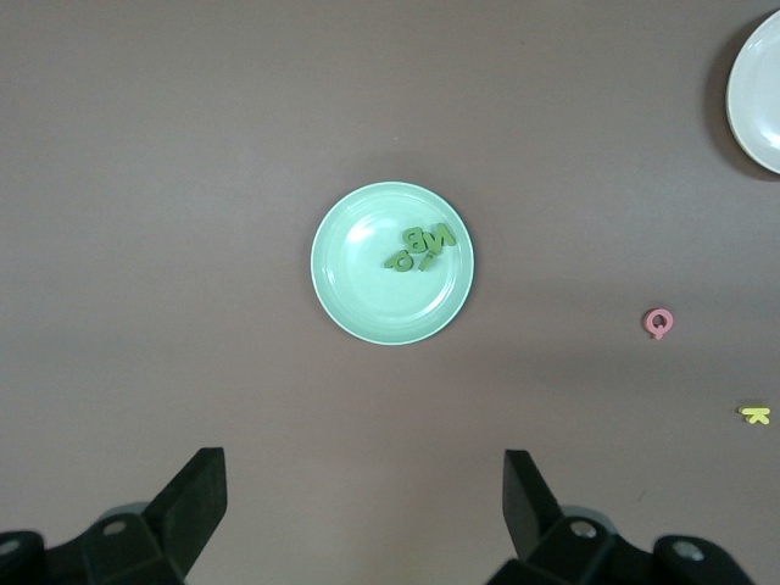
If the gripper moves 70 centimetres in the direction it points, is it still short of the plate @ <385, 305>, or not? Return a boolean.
False
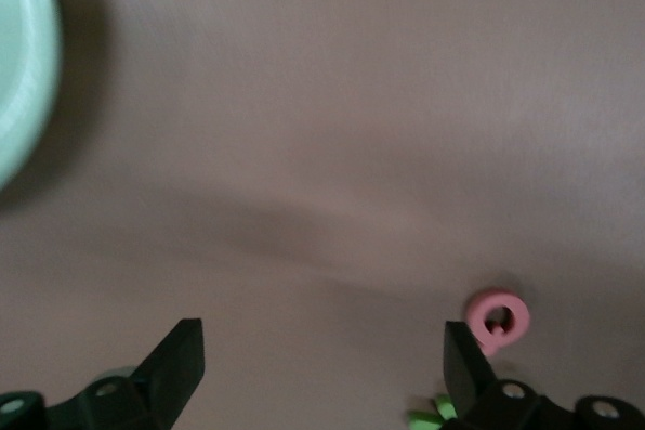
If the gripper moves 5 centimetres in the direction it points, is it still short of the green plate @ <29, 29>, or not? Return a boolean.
False
